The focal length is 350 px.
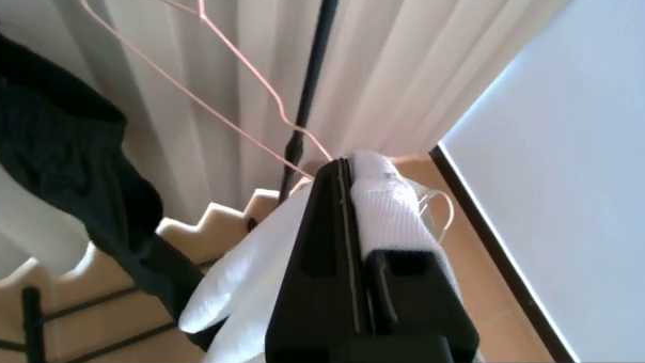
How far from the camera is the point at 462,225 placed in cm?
166.6

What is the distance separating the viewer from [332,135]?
128.7 centimetres

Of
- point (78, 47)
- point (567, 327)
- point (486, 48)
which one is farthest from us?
point (567, 327)

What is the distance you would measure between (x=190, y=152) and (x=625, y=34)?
4.095ft

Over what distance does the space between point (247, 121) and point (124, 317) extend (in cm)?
81.7

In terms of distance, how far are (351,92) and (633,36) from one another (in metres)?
0.76

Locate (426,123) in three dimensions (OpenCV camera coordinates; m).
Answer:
(0.438, -0.245, 1.466)

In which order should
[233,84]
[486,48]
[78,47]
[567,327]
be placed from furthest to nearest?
[567,327]
[486,48]
[233,84]
[78,47]

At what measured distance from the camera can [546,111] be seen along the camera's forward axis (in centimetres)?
118.6

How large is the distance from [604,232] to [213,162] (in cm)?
130.7

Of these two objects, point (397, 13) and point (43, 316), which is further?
point (43, 316)

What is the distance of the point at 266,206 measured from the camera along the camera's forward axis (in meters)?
1.50

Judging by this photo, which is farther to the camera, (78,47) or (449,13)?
(449,13)

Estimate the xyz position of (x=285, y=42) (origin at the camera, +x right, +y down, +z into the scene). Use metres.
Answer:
(-0.088, -0.334, 0.838)

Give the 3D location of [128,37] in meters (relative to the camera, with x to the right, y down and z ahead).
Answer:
(-0.351, -0.261, 0.633)

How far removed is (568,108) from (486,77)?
0.30 metres

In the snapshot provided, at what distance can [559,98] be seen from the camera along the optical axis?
1138 millimetres

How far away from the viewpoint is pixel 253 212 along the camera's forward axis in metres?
1.48

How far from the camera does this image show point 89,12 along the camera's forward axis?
0.57m

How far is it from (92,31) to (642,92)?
131.6 centimetres

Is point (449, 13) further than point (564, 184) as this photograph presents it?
No

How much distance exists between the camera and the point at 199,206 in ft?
4.32

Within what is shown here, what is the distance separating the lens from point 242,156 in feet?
3.68
